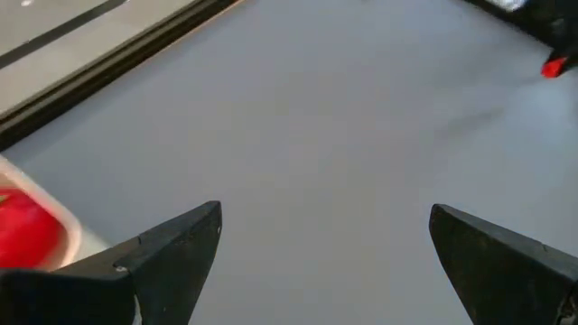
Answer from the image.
In this image, the depth of the spot at pixel (553, 227) is roughly 12.5 inches.
Between the spot at pixel (393, 294) and the spot at pixel (499, 210), the one that comes first in depth is the spot at pixel (393, 294).
The depth of the spot at pixel (289, 145) is 12.5 inches.
Looking at the spot at pixel (382, 214) and the spot at pixel (193, 304), the camera sits closer to the spot at pixel (193, 304).
